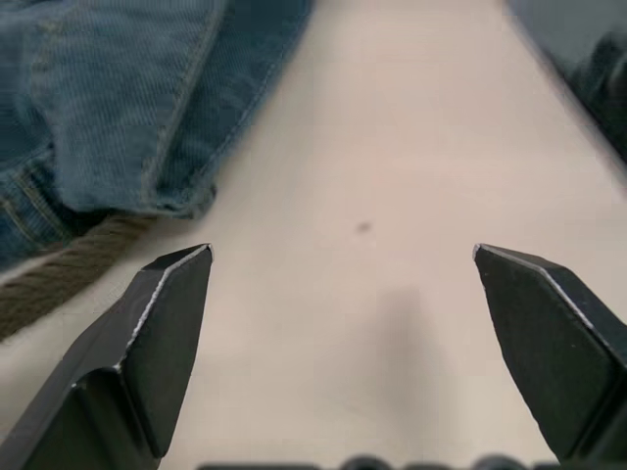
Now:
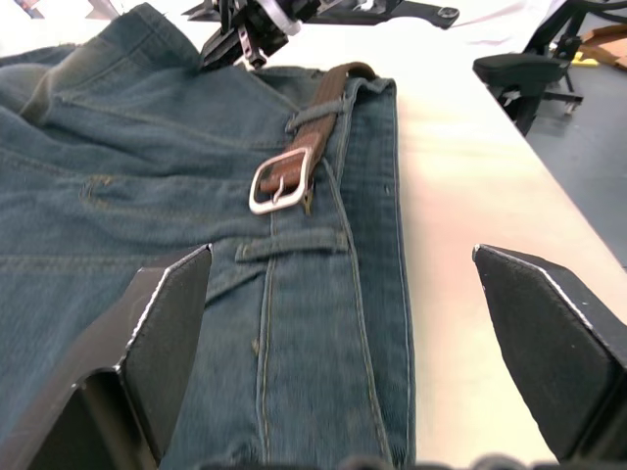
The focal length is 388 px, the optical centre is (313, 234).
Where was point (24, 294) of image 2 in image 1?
out of view
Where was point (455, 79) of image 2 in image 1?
out of view
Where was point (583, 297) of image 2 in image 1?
on the gripper
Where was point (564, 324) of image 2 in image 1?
on the gripper
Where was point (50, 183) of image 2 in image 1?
out of view
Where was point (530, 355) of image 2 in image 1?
on the gripper
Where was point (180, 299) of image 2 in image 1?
on the gripper
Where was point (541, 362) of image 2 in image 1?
on the gripper
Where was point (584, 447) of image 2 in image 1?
on the gripper
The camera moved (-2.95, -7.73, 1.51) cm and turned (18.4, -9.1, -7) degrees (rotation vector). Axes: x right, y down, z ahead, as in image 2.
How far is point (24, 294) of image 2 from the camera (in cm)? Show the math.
In image 1: out of view, so can't triangulate
Estimated depth: about 19.3 cm
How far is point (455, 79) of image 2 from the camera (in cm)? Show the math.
In image 1: out of view, so can't triangulate
Estimated depth: about 42.6 cm
